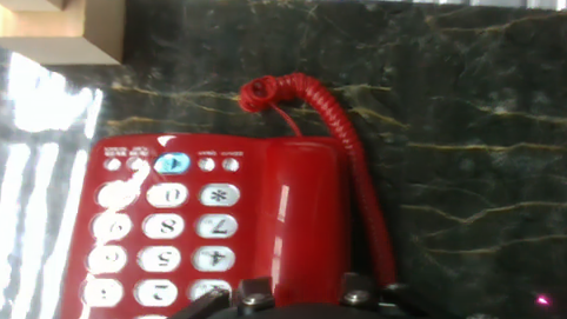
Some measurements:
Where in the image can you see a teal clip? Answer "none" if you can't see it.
none
How much distance lies between the surface at x=505, y=30 and the surface at x=322, y=0, point to point?
~12.4cm
If I'm looking through this camera, how far away is the glossy red handset? Answer "none" if you can't see it.
~30.4cm
Are the camera and the surface at x=329, y=125 more than 70cm apart?
no
Point to the keypad, then give the depth in centimeters. Answer "none" if you can't see it.
x=154, y=232, 30.9cm
